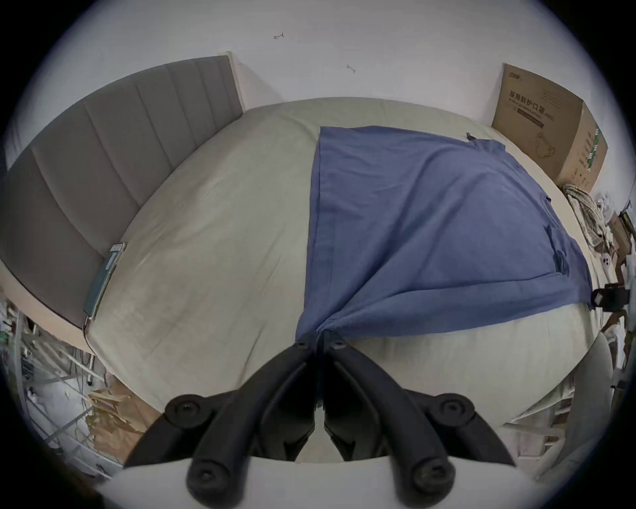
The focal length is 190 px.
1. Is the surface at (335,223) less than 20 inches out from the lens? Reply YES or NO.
YES.
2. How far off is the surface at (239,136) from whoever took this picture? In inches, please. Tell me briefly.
Looking through the camera, the surface at (239,136) is about 18.3 inches away.
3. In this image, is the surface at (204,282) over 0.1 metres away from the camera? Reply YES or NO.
YES.
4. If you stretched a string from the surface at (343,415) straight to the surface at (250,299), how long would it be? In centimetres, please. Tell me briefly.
The estimated distance from the surface at (250,299) to the surface at (343,415) is 12.8 centimetres.
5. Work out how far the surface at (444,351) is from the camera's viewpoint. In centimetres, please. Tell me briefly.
The surface at (444,351) has a depth from the camera of 12.4 centimetres.
